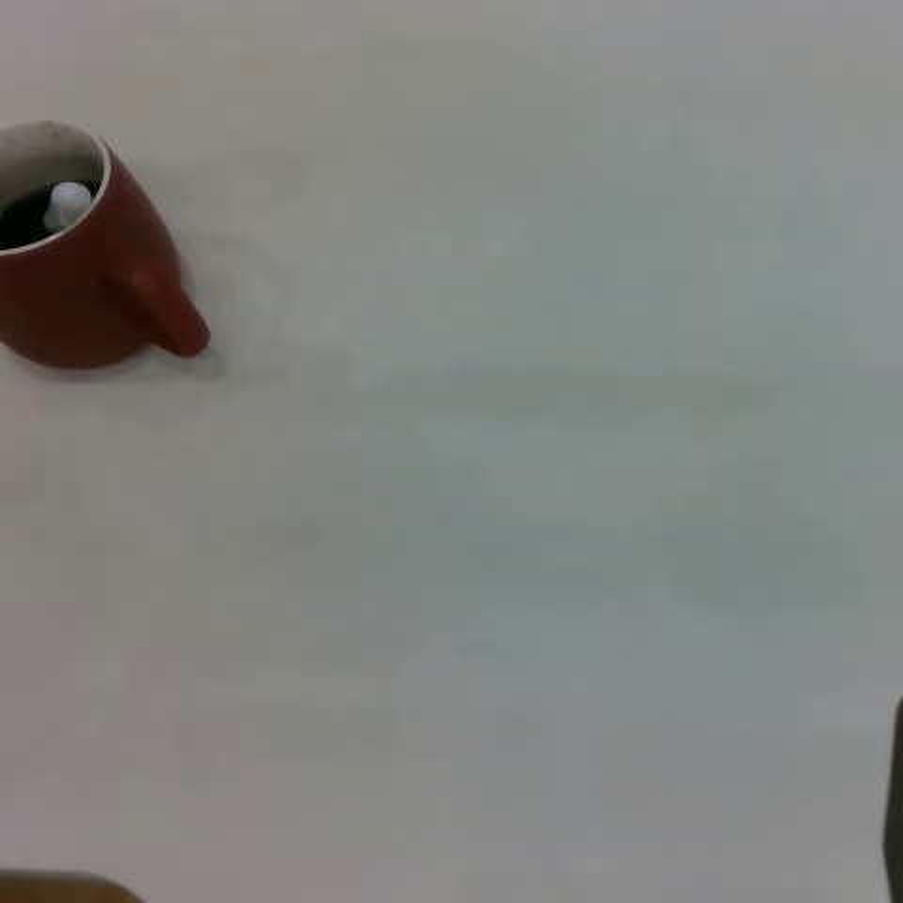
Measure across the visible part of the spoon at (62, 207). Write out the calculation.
True size ≈ 2.5 cm
Opposite edges: (46, 224), (83, 187)
Apparent size = √((83 - 46)² + (224 - 187)²) = 52 px
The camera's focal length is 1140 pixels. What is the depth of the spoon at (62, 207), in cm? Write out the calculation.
Distance from the camera = focal length × true size / apparent size = 1140 × 2.5 / 52 = 54.8 cm
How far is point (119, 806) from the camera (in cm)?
46.5
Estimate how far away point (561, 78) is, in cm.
66.7
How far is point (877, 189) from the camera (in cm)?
62.8
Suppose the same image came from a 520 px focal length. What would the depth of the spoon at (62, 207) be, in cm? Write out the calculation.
Distance from the camera = focal length × true size / apparent size = 520 × 2.5 / 52 = 25.0 cm
